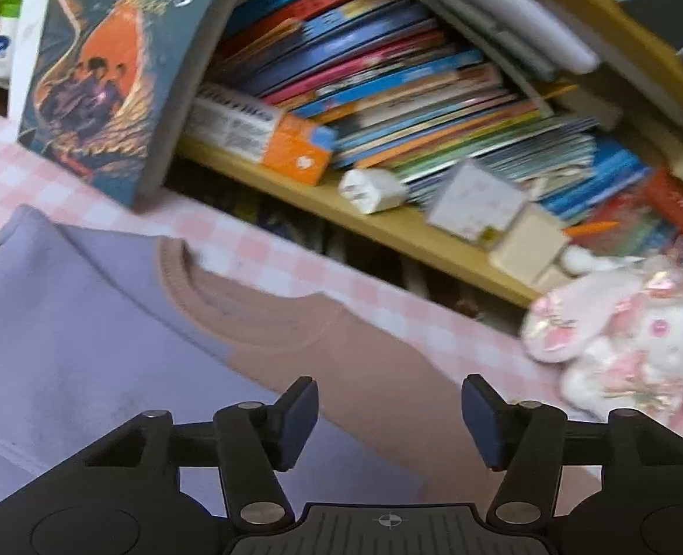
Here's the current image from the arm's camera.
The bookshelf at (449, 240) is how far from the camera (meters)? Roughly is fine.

0.44 meters

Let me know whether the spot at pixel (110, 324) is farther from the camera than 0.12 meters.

yes

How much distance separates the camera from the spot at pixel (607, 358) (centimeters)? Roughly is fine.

35 centimeters

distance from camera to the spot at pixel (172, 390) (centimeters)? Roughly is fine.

23 centimeters

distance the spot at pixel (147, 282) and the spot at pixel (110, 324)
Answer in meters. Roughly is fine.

0.04 meters

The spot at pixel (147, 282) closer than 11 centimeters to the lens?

no

